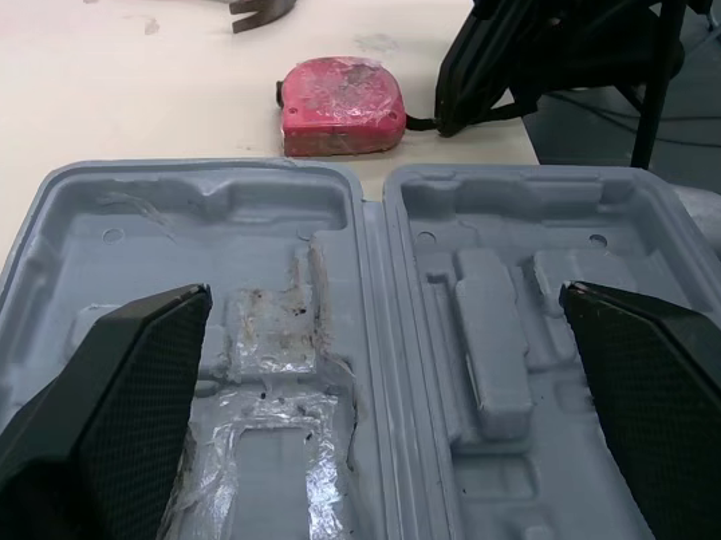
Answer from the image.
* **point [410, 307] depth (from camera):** 177 millimetres.
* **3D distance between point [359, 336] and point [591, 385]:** 86 millimetres.
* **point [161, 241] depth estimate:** 192 millimetres.
